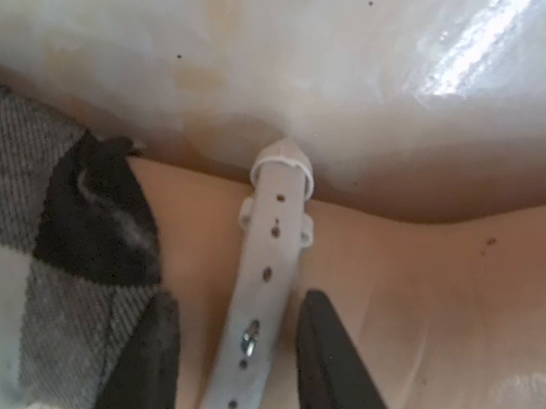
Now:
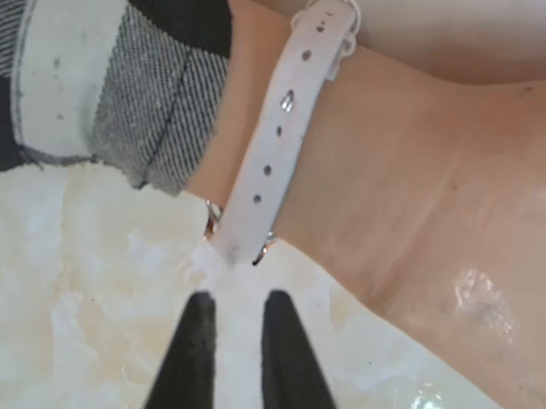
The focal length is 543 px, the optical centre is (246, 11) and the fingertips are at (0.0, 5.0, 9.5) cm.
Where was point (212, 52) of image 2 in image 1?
[140, 285]
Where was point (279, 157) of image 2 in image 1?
[245, 391]
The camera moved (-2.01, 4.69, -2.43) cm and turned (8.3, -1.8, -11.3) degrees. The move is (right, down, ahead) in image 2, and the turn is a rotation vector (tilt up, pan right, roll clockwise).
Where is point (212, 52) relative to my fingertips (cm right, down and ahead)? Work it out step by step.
Match in image 1: (140, 285)
Lens distortion: small
Without the rotation = (140, 285) rotated by (-8.3, 1.8, 11.3) degrees = (85, 361)
Shift in y = 361 - 52 = 309 px
Pixels from centre = 361 - 11 = 350 px
Depth = (focal length × move down - pixels from centre × move ahead) / shift = (543 × 4.69 - 350 × (-2.43)) / 309 = (2546.67 - (-850.5)) / 309 = 3397.17 / 309 = 11.0 cm
Right of the camera = (x - centre x) × depth / focal length = (212 - 246) × 11.0 / 543 = -0.7 cm
Down from the camera = (y - centre y) × depth / focal length = (52 - 11) × 11.0 / 543 = 0.8 cm
From the fingertips = (right, down, depth) - fingertips = (-0.7, 0.8, 11.0) - (0.0, 5.0, 9.5) = (-0.7, -4.2, 1.5) cm
Between the fingers? no
